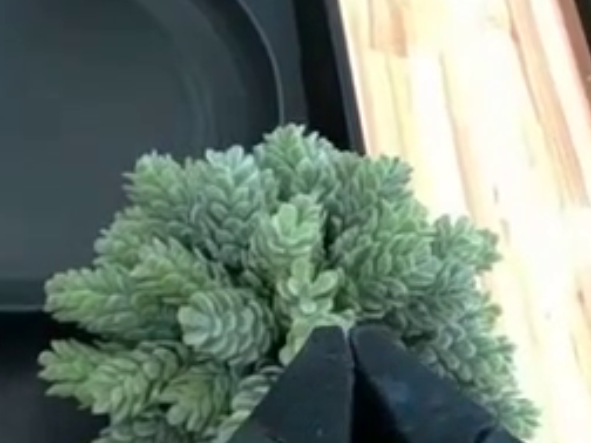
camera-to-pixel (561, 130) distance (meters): 0.506
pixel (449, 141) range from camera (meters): 0.461
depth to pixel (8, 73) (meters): 0.365
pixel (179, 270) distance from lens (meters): 0.216
